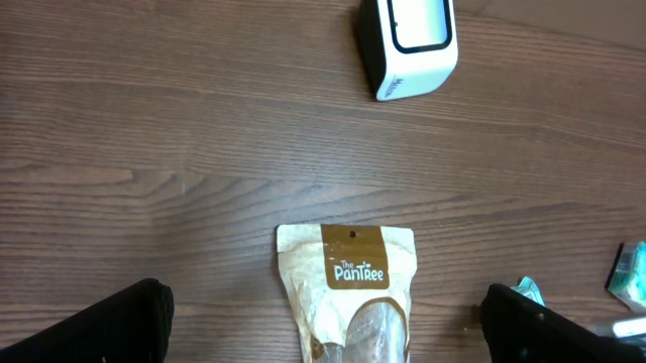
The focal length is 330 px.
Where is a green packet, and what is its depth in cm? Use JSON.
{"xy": [627, 285], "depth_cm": 40.1}
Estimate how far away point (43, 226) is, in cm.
28.7
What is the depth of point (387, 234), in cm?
35.1
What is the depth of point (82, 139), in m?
0.307
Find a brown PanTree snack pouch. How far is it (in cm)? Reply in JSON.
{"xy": [346, 263], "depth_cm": 31.5}
